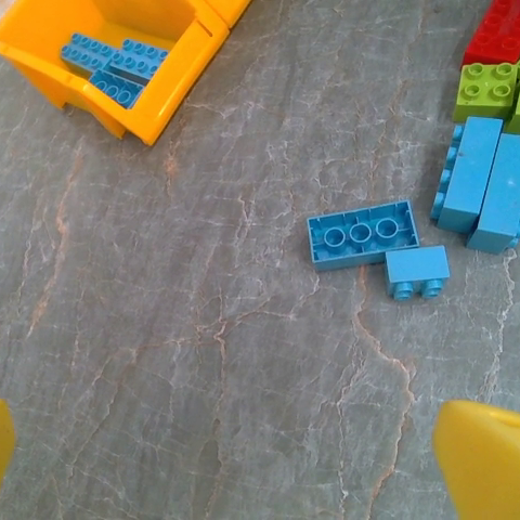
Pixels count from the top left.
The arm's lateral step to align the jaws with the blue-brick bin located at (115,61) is 10.0 cm to the left.
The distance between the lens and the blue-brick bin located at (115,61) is 38.9 cm.
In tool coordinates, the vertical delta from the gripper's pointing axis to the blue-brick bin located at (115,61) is 6.8 cm up.
